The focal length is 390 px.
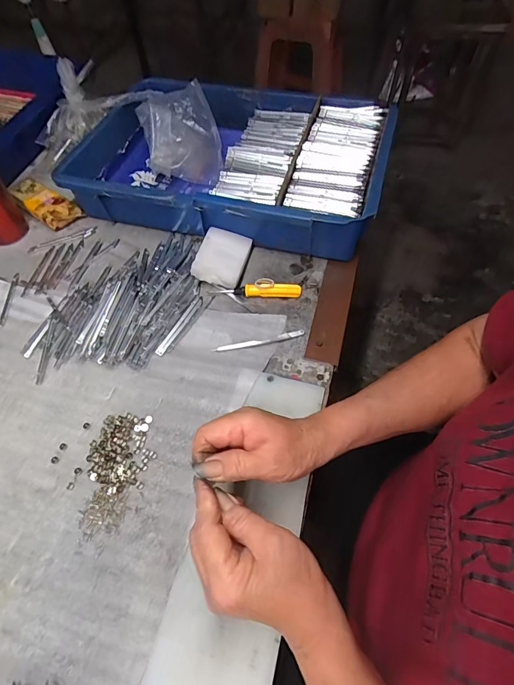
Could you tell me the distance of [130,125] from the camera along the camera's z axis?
25.49 inches

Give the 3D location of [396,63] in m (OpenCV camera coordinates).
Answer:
(0.588, -1.177, 1.633)

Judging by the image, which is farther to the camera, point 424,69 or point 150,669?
point 424,69

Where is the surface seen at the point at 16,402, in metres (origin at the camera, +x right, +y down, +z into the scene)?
(-0.258, 0.065, 0.415)

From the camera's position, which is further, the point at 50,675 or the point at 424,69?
the point at 424,69

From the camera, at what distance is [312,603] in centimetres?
23.8

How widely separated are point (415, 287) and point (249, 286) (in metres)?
0.995

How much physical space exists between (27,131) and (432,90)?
5.327 ft

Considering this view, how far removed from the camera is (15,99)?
72.5 cm

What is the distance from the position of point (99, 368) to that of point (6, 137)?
424mm

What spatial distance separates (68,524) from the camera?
0.352 metres

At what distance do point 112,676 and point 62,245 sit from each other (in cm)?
49.1

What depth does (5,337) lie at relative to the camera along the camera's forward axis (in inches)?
18.14

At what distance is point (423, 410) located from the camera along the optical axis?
33.5 centimetres

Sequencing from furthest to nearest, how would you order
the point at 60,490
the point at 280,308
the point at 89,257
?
the point at 89,257 → the point at 280,308 → the point at 60,490

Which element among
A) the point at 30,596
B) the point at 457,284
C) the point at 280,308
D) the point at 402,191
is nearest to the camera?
the point at 30,596

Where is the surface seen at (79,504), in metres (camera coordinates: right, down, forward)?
(-0.165, 0.150, 0.361)

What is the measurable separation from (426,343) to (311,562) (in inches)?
40.79

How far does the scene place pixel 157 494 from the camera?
36.3cm

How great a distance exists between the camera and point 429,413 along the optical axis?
33.7 centimetres

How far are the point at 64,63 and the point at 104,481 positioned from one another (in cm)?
61.0

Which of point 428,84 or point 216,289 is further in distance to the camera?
point 428,84

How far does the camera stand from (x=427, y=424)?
0.343 m
